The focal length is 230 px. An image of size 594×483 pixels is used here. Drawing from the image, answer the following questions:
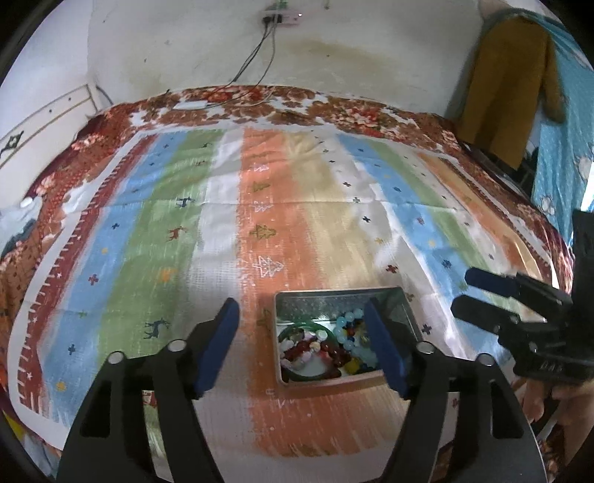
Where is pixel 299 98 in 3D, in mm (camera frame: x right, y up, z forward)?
(-7, 640, 850)

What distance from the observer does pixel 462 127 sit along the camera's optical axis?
2.935 ft

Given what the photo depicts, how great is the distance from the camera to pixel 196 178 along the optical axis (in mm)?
426

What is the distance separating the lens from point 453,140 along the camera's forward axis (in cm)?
93.1

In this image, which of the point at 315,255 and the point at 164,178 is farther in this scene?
the point at 164,178

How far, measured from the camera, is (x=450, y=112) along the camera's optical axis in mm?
1044

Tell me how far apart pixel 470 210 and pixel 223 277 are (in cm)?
68.6

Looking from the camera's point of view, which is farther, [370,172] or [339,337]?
[370,172]

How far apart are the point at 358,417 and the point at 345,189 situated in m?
0.414

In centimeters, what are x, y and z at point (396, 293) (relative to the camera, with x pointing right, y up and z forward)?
(10.5, -5.3, 23.1)

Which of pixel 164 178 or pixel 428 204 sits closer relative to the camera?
pixel 164 178

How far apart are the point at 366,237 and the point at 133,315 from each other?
0.369 meters

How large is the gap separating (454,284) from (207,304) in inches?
15.40

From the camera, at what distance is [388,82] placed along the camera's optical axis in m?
0.911

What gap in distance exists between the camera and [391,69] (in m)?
0.852

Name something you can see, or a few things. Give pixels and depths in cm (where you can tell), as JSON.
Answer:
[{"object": "striped bedspread", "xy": [260, 208], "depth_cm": 39.1}, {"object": "green bangle", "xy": [303, 326]}, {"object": "dark red bead bracelet", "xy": [327, 349]}, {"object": "open metal tin", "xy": [336, 299], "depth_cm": 22.7}]

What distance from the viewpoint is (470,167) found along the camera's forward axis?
83.5 centimetres

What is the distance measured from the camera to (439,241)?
41.5cm
